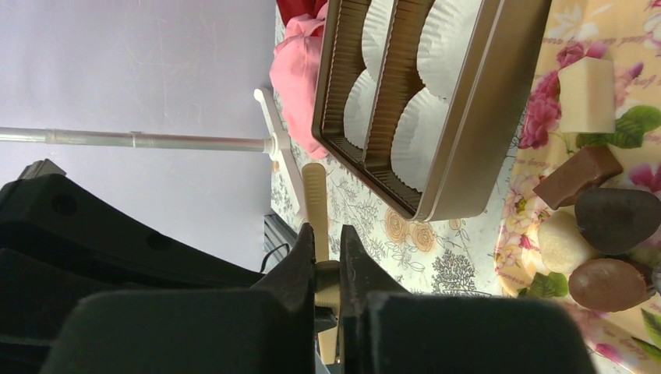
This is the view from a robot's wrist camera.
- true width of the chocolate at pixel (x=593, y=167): 1.7 cm
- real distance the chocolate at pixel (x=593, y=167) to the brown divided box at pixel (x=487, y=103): 6.5 cm
